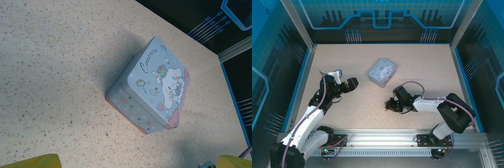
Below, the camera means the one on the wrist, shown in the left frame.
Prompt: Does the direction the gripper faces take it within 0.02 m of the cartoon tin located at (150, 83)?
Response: No

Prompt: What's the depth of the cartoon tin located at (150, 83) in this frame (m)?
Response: ~0.295 m

